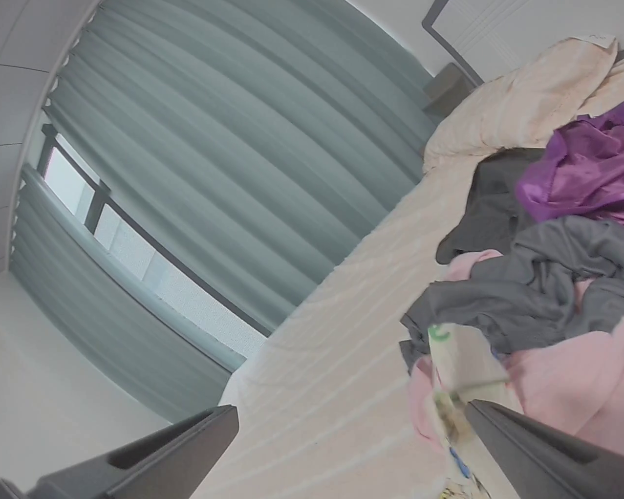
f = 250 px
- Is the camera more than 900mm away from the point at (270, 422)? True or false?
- false
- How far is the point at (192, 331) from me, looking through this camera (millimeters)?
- 1627mm
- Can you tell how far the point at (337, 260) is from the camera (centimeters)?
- 140.0cm
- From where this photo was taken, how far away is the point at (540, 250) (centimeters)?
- 15.9cm
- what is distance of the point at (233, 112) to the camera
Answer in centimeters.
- 125.8cm
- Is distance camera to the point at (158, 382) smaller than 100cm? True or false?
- false
